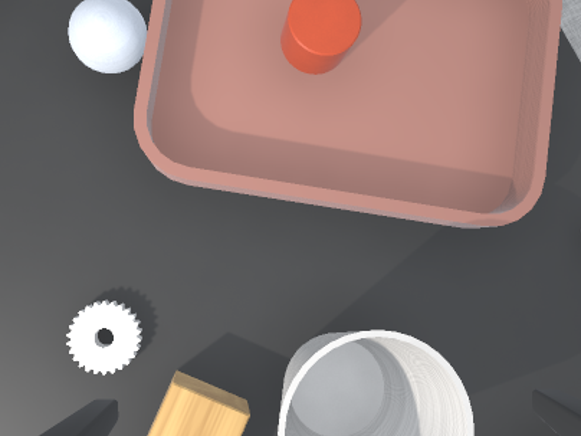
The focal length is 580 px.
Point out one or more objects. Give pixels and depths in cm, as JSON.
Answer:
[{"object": "cup", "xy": [373, 430], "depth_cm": 33.8}, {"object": "cylinder", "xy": [319, 28], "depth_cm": 31.8}, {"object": "ball", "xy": [107, 33], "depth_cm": 30.1}, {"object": "tray", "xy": [399, 92], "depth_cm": 36.1}, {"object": "gear", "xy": [91, 344], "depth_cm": 32.1}]

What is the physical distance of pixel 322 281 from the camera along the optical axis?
1.152 ft

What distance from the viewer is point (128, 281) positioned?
336mm

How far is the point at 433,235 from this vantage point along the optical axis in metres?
0.362

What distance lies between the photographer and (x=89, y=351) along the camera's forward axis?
32.1 cm

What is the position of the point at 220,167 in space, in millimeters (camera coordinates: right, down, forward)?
(-42, -30, 343)

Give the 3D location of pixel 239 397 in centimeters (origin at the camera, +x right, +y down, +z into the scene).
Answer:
(-3.0, 10.4, 33.8)

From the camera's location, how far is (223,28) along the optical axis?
0.348m

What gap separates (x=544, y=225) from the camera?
0.372 meters

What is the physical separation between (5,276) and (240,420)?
155 millimetres

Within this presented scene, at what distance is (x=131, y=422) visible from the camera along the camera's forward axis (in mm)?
332

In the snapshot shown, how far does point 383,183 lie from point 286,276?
0.082 m

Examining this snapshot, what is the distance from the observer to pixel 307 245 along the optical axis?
35.1 cm

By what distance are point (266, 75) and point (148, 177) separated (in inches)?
3.70
